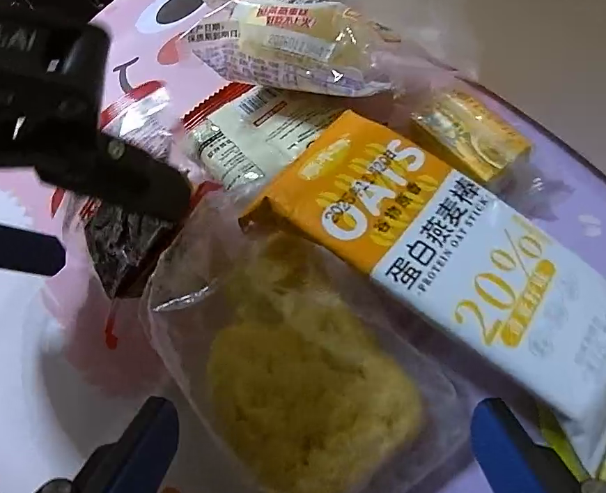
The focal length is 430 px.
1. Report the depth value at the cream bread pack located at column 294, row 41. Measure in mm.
151
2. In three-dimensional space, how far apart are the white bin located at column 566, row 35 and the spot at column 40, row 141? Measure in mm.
162
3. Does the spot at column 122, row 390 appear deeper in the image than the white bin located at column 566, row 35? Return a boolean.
true
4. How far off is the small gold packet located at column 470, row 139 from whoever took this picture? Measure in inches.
6.1
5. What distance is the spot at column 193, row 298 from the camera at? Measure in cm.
13.8
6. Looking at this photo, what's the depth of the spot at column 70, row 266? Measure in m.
0.210
